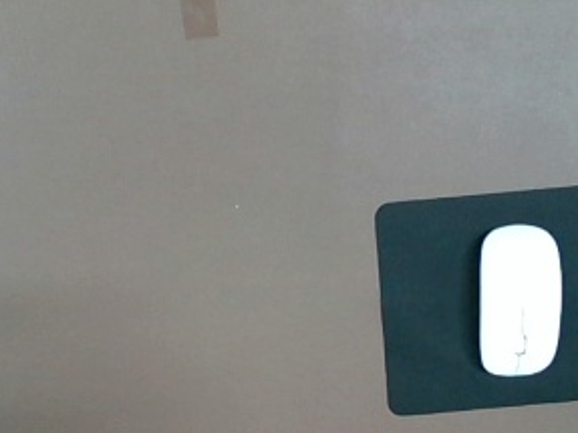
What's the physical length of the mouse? about 11 cm
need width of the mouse about 6 cm
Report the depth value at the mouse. about 56 cm
